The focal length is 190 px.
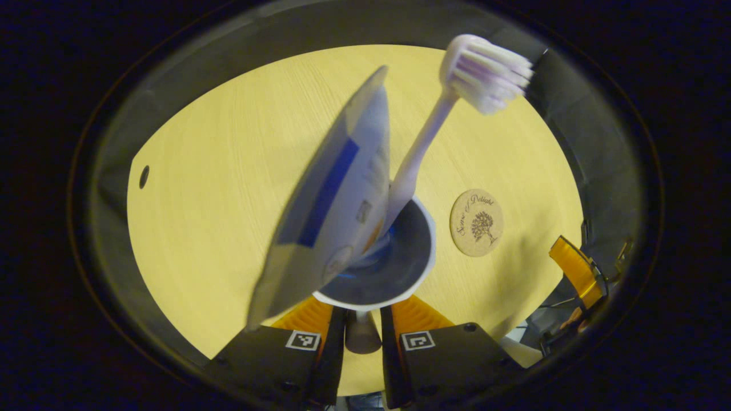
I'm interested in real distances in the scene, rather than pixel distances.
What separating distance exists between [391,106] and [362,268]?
224 millimetres

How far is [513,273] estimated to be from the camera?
0.191m

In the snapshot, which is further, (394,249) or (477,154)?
(477,154)

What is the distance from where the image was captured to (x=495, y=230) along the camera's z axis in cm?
19.5

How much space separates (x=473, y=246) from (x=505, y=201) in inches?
3.70

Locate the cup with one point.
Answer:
(419,268)

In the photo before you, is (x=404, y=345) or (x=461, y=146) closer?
(x=404, y=345)

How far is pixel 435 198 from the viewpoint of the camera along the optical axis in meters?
0.193

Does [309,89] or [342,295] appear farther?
[309,89]

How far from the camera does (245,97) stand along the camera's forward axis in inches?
7.51

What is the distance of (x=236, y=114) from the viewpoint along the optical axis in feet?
0.609

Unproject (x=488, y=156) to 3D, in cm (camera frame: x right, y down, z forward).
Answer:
(17.9, -8.7, 21.1)

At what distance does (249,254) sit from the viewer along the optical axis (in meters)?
0.165

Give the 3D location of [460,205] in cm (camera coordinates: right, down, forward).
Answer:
(11.1, -0.6, 19.4)

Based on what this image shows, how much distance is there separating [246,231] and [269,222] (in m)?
0.033

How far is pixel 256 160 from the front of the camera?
0.181 meters

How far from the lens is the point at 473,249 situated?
0.188 m

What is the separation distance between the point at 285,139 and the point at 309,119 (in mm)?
42
